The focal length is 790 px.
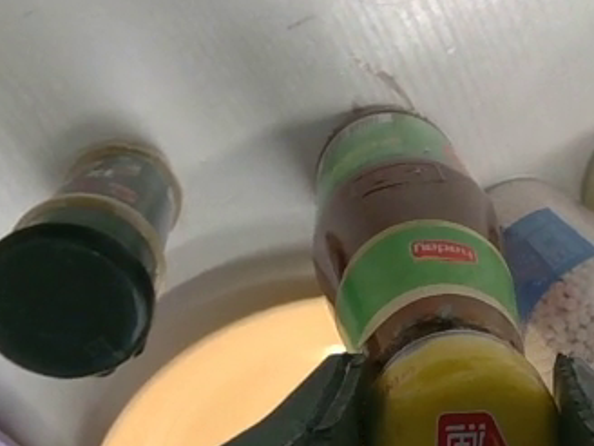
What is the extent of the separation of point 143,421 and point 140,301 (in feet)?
0.393

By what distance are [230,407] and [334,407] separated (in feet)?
0.724

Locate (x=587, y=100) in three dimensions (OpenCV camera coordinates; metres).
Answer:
(0.115, -0.050, 0.302)

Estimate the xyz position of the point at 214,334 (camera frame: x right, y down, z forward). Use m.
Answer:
(-0.028, 0.041, 0.296)

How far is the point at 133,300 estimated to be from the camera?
20.6 centimetres

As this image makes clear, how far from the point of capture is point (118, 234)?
21.0cm

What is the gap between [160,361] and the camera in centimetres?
32.4

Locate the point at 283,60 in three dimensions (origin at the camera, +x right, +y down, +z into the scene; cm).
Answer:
(-0.3, -5.8, 29.3)

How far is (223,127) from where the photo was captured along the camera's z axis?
29.9 centimetres

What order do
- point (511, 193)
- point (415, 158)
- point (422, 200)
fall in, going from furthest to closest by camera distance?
1. point (511, 193)
2. point (415, 158)
3. point (422, 200)

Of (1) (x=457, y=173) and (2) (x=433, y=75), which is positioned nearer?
(1) (x=457, y=173)

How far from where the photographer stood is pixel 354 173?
0.220m

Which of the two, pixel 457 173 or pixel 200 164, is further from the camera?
pixel 200 164

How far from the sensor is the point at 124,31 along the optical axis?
288 mm

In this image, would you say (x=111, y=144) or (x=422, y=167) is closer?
(x=422, y=167)

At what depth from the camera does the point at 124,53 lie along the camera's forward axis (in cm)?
29.0

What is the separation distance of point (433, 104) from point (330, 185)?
0.083m

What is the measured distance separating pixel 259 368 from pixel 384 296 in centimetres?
17.3

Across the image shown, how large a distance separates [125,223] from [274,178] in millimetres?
95

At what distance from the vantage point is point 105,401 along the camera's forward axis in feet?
1.077

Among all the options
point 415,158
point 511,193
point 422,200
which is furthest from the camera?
point 511,193

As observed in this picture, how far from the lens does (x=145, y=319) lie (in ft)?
0.684

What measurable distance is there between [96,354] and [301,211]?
119mm
